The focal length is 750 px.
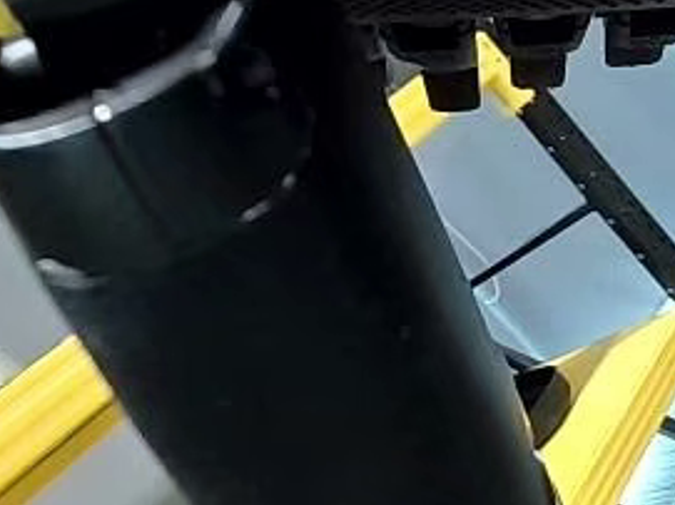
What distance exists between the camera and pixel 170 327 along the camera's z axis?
0.058m

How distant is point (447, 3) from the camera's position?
0.070 m

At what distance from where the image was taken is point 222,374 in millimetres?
60

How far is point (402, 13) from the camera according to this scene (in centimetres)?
7.2

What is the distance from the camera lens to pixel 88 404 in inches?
20.36

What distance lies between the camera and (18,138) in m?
0.053

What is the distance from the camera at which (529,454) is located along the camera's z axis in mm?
78

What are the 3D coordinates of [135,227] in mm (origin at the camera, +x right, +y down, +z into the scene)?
(-13, -2, 54)

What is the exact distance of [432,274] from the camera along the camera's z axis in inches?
2.52

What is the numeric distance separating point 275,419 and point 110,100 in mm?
27

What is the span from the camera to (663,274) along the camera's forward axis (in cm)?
93.9

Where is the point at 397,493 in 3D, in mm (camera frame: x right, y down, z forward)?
(5, 21, 66)

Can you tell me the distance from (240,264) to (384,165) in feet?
0.047

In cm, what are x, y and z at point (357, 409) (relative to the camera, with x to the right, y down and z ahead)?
(0.2, 1.3, 6.2)

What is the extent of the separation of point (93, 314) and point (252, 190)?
1.5 centimetres

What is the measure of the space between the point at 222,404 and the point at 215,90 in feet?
0.080
